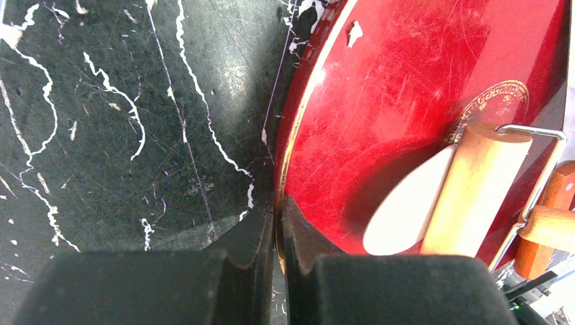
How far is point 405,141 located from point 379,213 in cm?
4.3

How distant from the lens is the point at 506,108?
17.7 cm

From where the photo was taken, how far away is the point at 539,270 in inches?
9.85

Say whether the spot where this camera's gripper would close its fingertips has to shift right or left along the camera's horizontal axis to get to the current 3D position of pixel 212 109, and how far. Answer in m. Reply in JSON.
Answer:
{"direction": "left", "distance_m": 0.025}

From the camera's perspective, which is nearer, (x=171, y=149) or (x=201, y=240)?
(x=171, y=149)

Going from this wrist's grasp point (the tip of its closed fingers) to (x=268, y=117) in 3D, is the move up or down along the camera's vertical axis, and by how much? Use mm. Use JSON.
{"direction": "up", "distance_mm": 38}

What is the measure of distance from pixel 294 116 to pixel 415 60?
66 millimetres

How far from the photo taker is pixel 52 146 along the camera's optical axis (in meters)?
0.100

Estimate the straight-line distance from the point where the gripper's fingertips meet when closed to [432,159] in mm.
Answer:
88

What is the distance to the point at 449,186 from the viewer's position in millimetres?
168

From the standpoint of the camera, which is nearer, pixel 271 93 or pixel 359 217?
pixel 271 93

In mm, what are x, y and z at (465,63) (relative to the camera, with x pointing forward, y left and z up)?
(145, -92, 51)

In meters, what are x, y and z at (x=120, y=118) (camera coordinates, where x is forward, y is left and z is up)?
(0.103, 0.057, 0.017)

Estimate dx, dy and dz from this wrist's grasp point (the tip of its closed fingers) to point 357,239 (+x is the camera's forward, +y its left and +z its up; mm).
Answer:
(30, -48, -28)

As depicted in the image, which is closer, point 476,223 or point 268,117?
point 268,117

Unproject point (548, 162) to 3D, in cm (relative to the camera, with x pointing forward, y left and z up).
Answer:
(20.5, -18.9, 0.2)

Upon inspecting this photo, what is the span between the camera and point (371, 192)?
6.49 inches

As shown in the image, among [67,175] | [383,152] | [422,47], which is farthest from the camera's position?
[383,152]

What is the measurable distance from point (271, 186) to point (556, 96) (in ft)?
0.648

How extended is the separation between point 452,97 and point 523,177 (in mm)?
123

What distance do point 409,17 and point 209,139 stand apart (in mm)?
97

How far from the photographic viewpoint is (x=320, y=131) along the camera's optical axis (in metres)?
0.133

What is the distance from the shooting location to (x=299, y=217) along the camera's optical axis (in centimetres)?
10.8

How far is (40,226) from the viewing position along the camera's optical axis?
0.113 metres

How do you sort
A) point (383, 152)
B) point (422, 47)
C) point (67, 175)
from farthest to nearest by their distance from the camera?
1. point (383, 152)
2. point (422, 47)
3. point (67, 175)

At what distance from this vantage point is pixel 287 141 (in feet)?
0.382

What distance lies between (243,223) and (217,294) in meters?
0.068
